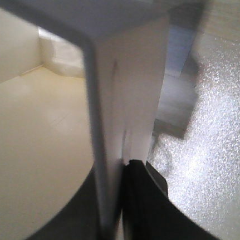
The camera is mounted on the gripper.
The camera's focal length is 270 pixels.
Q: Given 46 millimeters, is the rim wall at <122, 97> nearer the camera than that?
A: No
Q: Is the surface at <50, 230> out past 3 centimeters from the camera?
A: Yes
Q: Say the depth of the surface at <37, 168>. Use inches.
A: 11.8 inches
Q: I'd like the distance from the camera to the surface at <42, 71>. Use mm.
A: 656 millimeters
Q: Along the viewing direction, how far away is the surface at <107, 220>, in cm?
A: 7.3 centimeters
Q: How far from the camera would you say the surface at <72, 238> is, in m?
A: 0.064 meters
